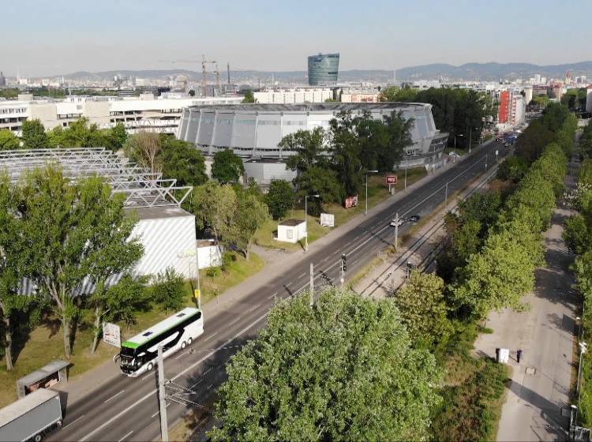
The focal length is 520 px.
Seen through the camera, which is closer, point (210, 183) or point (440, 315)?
point (440, 315)

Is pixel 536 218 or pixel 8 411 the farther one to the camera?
pixel 536 218

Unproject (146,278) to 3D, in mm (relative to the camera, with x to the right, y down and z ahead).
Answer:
(-12438, 4759, 43500)

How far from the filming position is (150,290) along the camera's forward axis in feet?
173

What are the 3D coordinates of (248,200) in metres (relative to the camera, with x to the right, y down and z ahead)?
(-5.67, -2.39, 62.06)

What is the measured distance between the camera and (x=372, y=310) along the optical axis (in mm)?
29172

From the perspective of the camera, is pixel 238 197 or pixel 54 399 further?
pixel 238 197

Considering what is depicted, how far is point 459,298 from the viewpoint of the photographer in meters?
42.7

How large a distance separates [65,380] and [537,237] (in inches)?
1831

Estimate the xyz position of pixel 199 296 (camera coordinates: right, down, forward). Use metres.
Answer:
(-9.04, 7.05, 48.91)

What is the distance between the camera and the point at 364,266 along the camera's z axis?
62.7m

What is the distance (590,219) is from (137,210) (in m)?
50.7

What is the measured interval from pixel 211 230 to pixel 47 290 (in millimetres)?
32427

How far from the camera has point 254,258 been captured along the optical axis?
6469 cm

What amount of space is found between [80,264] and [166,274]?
1402cm

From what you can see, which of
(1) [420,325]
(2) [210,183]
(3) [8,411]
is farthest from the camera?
(2) [210,183]

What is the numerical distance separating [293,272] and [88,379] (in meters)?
27.7

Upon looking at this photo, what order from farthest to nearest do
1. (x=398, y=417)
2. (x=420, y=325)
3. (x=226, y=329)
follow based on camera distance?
(x=226, y=329) > (x=420, y=325) > (x=398, y=417)

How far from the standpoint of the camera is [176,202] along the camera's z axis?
203ft

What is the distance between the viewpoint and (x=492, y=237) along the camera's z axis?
1876 inches

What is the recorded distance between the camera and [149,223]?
174ft

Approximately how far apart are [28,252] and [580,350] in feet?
139

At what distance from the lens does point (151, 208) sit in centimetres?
5988
